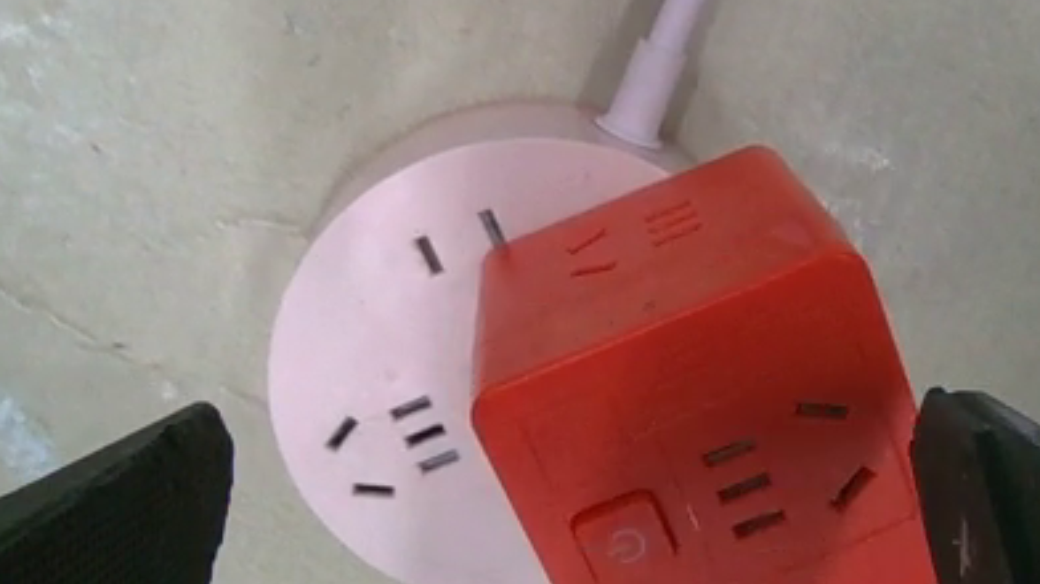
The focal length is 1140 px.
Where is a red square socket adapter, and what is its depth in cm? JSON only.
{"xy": [693, 423], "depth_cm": 16.1}
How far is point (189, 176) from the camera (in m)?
0.229
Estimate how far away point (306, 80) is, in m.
0.226
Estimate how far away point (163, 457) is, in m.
0.123
